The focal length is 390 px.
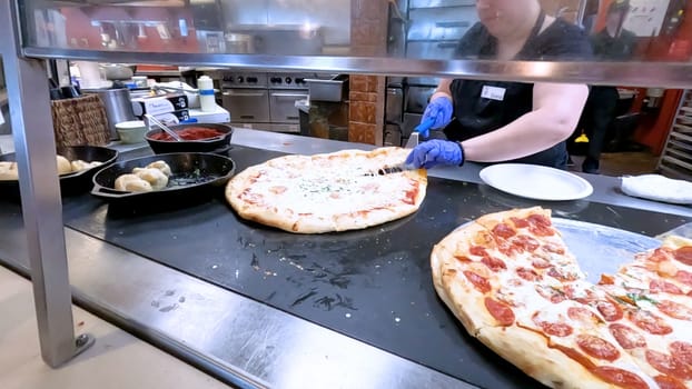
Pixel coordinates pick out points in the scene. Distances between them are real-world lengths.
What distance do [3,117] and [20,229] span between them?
90 cm

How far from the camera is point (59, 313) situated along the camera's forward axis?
0.57 meters

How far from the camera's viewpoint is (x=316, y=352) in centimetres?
60

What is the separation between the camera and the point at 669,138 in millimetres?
4109

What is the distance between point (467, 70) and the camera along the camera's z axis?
0.39 metres

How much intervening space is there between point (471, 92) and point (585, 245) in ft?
3.19

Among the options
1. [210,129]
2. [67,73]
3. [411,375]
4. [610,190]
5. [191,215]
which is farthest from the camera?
[67,73]

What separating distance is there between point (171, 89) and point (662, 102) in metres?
5.29

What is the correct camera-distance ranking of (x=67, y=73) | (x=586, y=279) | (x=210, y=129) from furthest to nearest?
(x=67, y=73), (x=210, y=129), (x=586, y=279)

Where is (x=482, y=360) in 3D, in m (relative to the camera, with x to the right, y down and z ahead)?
(0.21, 0.25, 0.60)

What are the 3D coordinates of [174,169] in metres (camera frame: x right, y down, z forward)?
(-0.55, -0.08, 1.26)

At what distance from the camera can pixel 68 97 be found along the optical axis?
60.3 inches

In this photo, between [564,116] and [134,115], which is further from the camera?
[134,115]

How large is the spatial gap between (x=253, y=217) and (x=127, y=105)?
124 centimetres

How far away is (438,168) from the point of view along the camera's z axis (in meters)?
1.48

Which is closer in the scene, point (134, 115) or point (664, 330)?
point (664, 330)

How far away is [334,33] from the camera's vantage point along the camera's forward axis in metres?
0.46

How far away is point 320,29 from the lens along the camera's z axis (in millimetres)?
463

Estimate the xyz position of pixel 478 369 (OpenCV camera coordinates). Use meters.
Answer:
(0.20, 0.26, 0.58)

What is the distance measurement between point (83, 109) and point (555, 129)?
1.75 metres

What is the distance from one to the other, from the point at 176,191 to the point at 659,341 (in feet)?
3.50

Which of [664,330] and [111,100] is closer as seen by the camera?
[664,330]

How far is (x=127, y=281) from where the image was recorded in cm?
77
